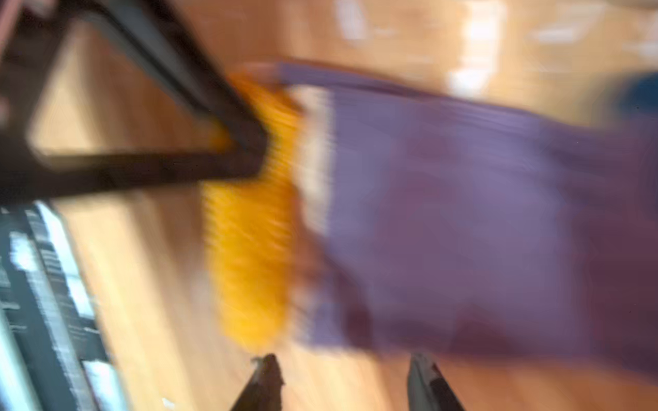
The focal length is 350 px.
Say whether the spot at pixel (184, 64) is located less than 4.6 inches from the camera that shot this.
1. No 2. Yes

2.

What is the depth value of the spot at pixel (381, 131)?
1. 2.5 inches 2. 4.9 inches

2.

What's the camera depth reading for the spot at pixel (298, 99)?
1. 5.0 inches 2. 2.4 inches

1.

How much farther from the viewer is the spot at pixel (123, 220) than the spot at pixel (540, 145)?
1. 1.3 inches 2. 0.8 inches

1.

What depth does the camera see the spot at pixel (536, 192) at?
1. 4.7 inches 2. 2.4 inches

1.

